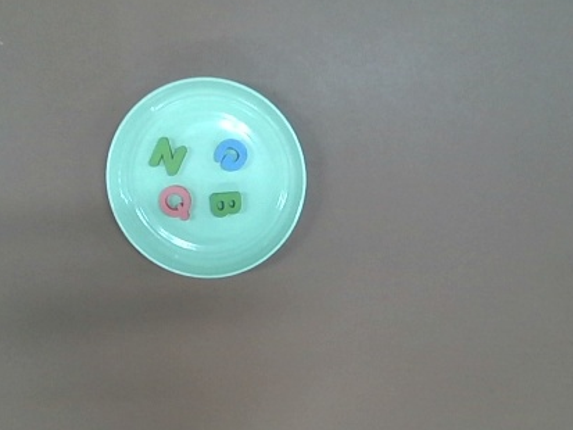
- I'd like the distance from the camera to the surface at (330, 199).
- 22.3 inches
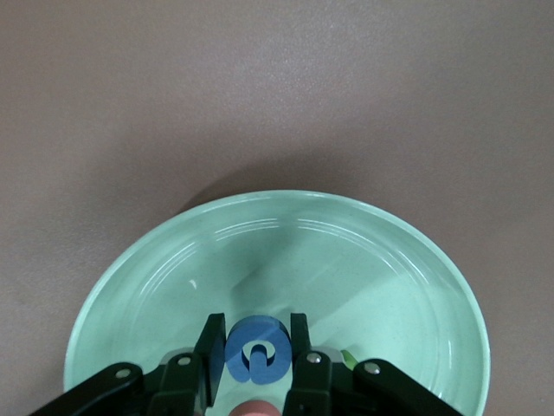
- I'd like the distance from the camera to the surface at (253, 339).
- 5.3 inches
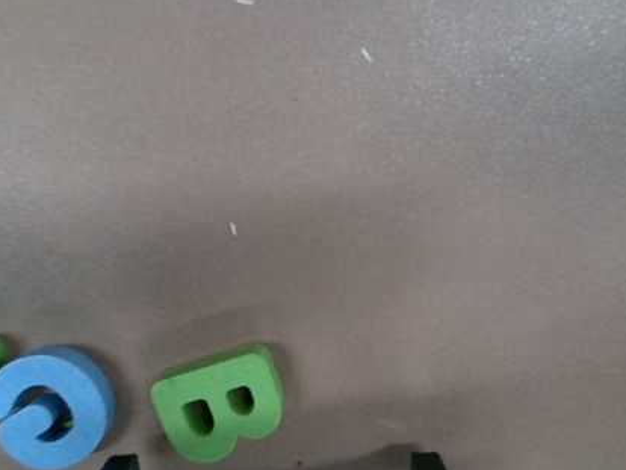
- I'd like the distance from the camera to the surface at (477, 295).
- 5.8 inches
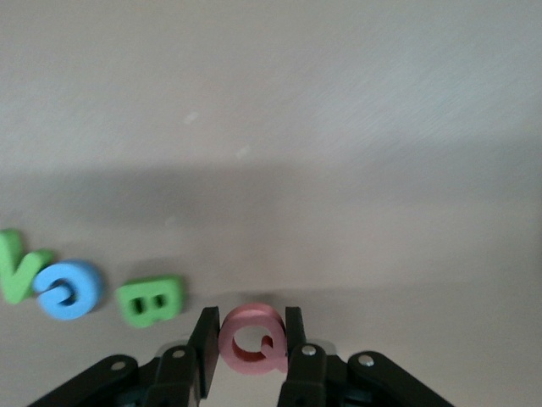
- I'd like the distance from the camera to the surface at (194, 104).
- 6.4 inches
